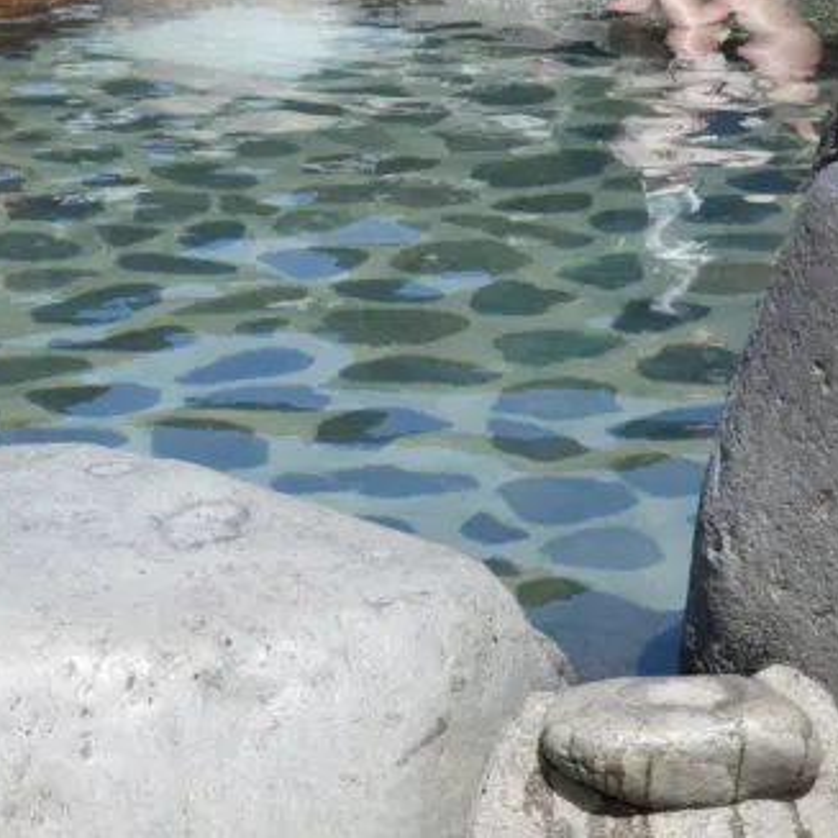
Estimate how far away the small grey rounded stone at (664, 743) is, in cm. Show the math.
Opposite edges: (540, 752), (820, 741)
Real size: about 33.5 cm
Size in pixels = sqrt((820 - 540)^2 + (752 - 741)^2) = 280 px
Focal length: about 2400 px
Distance = focal length * real size / size in pixels = 2400 * 33.5 / 280 = 287.1 cm
